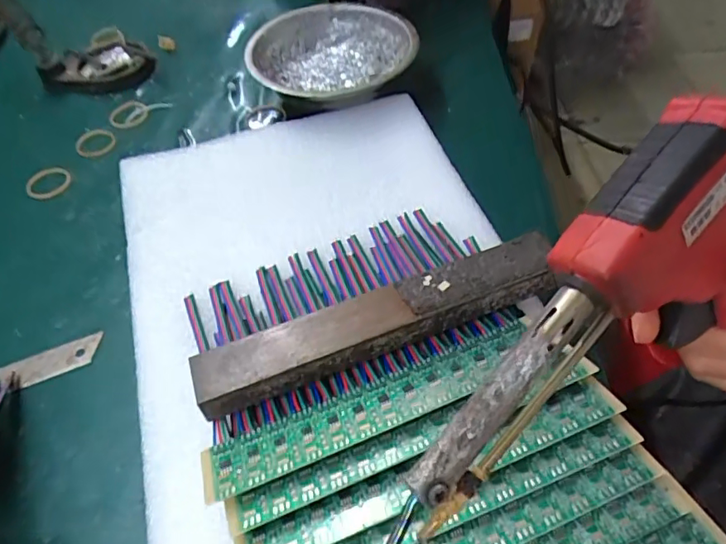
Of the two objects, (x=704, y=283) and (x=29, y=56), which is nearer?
(x=704, y=283)

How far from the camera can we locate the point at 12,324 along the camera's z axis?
323mm

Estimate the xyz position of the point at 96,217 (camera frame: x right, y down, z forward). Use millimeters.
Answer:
(-185, -38, 376)

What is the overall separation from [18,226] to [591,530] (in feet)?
1.278

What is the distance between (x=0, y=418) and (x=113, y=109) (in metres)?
0.278

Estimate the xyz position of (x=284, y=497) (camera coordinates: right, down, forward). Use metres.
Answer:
(-0.031, 0.089, 0.214)

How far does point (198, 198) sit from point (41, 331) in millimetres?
120

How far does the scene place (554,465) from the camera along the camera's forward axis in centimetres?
21.7

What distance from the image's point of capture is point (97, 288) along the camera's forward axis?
1.089ft

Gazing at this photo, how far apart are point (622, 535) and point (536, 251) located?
0.429 ft

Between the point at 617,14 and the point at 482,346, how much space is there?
149.9cm

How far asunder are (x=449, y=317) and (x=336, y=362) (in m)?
0.059

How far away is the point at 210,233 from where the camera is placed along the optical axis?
1.084 ft

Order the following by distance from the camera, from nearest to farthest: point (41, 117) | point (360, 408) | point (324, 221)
point (360, 408) < point (324, 221) < point (41, 117)

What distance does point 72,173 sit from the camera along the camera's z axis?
403 mm

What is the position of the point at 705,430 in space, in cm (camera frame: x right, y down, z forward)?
(23.5, 10.9, 37.2)

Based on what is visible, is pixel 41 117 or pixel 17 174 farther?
pixel 41 117

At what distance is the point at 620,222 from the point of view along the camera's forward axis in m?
0.175

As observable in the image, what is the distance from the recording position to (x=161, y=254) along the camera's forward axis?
323mm

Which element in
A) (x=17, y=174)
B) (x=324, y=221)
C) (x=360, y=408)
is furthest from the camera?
(x=17, y=174)

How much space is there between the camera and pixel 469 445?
6.74 inches

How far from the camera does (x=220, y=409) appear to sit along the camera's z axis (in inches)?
9.53

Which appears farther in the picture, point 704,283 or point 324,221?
point 324,221
